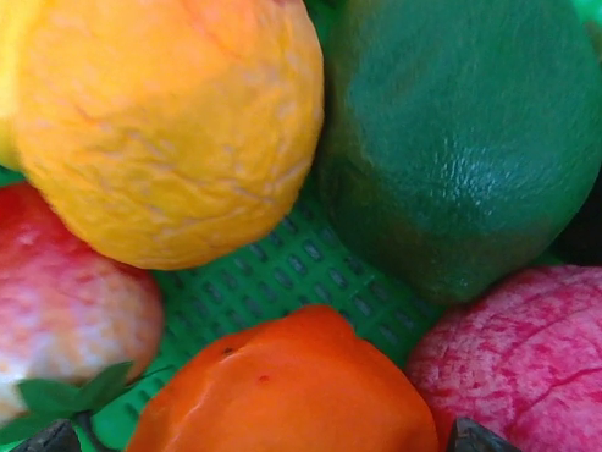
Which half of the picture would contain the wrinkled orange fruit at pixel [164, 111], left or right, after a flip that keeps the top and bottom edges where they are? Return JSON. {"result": "right"}
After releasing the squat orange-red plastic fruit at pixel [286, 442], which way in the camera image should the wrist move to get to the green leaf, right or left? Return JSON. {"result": "left"}
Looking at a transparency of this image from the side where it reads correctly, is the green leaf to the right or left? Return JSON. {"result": "left"}
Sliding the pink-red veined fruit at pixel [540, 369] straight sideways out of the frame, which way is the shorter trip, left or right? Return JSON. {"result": "right"}
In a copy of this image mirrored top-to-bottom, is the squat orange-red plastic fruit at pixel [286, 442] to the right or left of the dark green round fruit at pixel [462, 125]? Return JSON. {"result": "left"}
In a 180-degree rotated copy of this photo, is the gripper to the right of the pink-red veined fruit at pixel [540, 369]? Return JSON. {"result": "yes"}
